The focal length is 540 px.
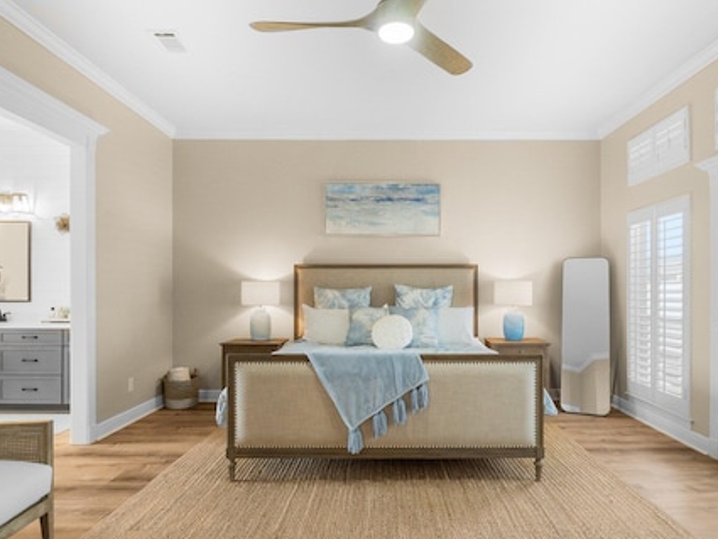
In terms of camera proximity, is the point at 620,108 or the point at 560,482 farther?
the point at 620,108

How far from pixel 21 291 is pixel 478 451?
496cm

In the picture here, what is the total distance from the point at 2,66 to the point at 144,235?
2059mm

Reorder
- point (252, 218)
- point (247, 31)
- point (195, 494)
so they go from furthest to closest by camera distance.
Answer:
point (252, 218) > point (247, 31) > point (195, 494)

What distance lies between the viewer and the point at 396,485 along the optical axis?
3151 mm

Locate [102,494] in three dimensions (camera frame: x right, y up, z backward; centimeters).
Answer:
(-149, -131, -313)

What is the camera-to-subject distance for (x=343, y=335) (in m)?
5.20

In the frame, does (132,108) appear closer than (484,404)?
No

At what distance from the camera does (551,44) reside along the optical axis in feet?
12.3

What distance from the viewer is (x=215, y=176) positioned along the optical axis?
19.4ft

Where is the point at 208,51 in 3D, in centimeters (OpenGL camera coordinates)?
(-105, 153, -398)

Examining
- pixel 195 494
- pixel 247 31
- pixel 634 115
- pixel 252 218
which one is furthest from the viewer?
pixel 252 218

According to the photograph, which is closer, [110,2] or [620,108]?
[110,2]

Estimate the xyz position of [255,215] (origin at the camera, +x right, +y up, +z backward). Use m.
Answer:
(-1.09, 0.57, -5.88)

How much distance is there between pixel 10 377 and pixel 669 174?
6.09 metres

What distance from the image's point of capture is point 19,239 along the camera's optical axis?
5.72 metres

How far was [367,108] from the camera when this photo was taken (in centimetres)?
520

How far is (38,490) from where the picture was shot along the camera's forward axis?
2.27 metres

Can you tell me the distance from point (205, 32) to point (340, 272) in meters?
2.67

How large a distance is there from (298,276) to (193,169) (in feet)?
5.27

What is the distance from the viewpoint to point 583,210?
18.8ft

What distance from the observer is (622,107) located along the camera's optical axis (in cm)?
502

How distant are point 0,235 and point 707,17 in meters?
6.37
